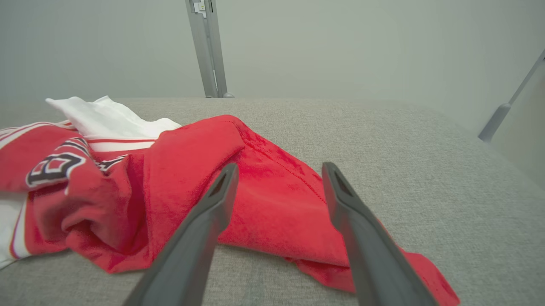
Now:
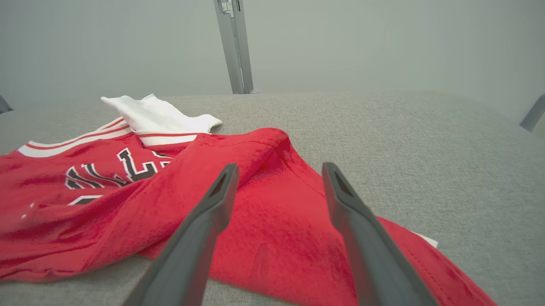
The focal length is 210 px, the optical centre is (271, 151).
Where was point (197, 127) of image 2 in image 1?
[154, 133]
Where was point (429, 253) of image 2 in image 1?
hidden
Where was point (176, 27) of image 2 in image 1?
[145, 25]
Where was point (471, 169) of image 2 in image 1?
[426, 180]
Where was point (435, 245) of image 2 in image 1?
hidden
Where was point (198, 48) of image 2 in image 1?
[169, 48]
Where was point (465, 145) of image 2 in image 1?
[423, 156]
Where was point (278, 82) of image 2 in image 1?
[252, 86]
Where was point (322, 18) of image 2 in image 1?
[295, 25]
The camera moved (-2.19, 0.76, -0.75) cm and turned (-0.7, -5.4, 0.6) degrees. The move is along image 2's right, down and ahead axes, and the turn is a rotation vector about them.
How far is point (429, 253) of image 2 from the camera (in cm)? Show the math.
Same point in image 1: hidden, so can't triangulate
Depth ≈ 14.1 cm
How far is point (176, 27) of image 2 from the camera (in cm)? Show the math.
Same point in image 1: (145, 25)
Lens distortion: small
Corrected for the turn = (145, 25) rotated by (0.7, 5.4, -0.6) degrees = (169, 29)
Shift in x = 169 - 176 = -7 px, too small to triangulate
Depth ≈ 58.5 cm
